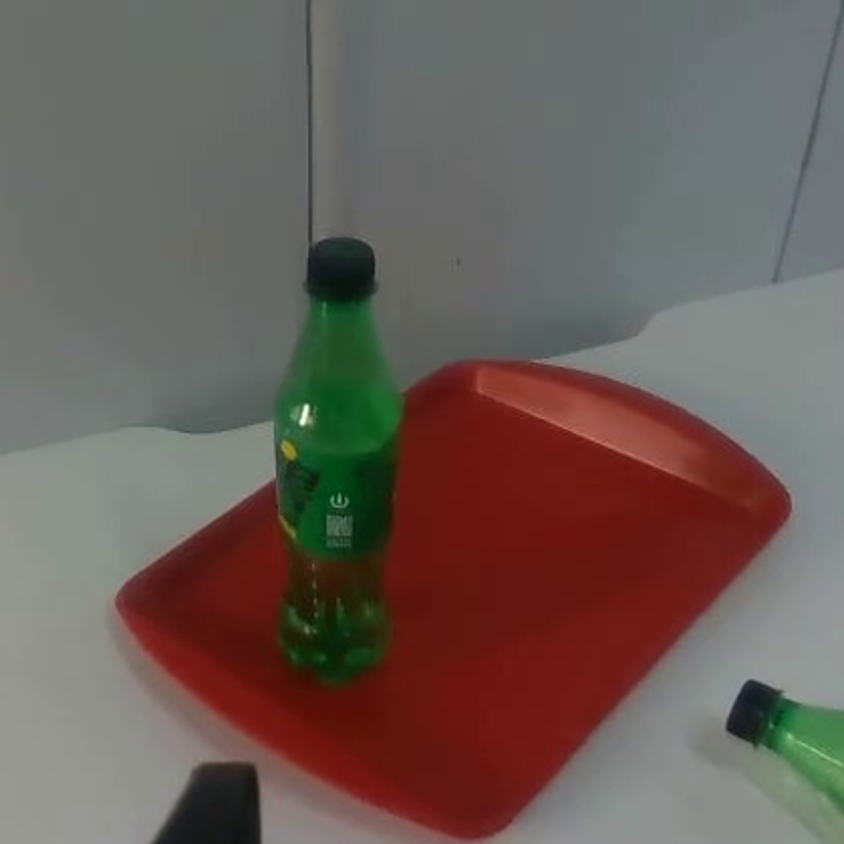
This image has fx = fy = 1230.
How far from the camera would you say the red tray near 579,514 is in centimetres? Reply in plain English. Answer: The red tray near 579,514 lies at roughly 76.4 cm from the camera.
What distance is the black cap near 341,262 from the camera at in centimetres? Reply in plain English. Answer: The depth at the black cap near 341,262 is 51.5 cm.
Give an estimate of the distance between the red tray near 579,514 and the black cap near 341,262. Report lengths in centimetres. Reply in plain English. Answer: The real-world distance between the red tray near 579,514 and the black cap near 341,262 is approximately 31.3 cm.
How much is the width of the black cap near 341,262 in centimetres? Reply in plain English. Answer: The real width of the black cap near 341,262 is roughly 2.8 cm.
